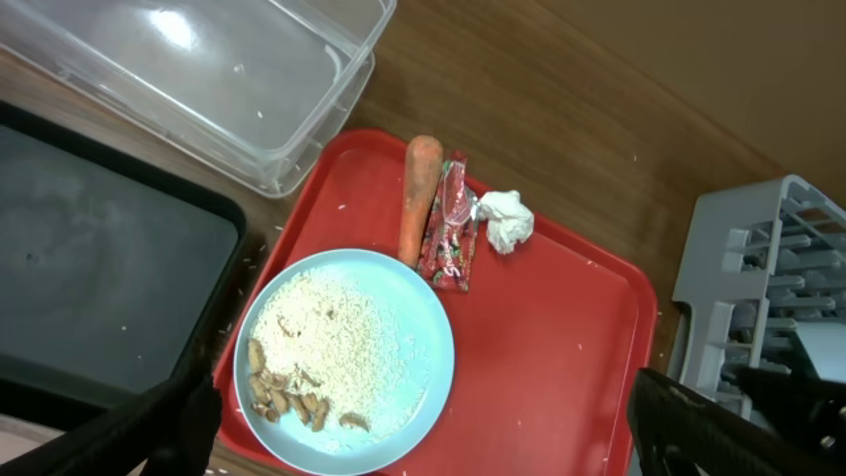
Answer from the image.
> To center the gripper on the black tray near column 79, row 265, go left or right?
Confirmed: left.
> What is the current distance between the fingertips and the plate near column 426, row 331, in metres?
approx 0.305 metres
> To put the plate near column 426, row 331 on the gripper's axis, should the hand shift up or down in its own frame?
Go down.
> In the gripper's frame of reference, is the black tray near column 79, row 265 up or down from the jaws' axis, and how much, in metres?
Move 0.087 metres down.
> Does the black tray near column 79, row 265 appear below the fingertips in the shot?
No.
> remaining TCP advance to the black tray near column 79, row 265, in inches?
Close to 8.2 inches.
